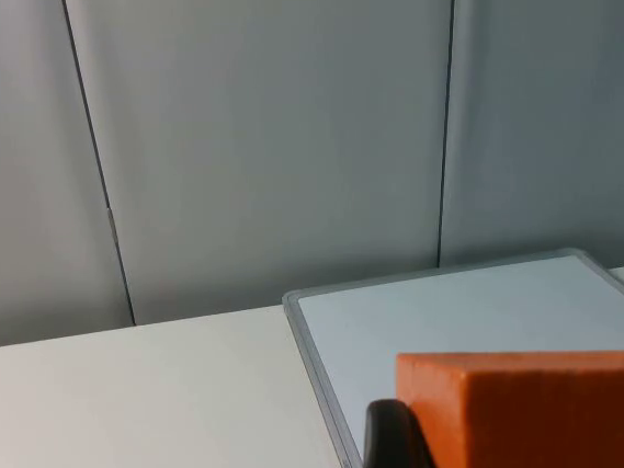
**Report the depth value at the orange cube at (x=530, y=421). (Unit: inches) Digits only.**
3.7

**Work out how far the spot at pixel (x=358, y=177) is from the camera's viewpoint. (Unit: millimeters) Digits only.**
815

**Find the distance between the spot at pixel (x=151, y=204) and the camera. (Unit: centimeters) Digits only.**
78.6

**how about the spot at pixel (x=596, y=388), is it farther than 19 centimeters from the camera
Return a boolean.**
false

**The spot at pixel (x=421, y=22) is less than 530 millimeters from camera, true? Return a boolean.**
false

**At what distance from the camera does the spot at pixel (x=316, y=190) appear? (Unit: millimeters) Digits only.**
813

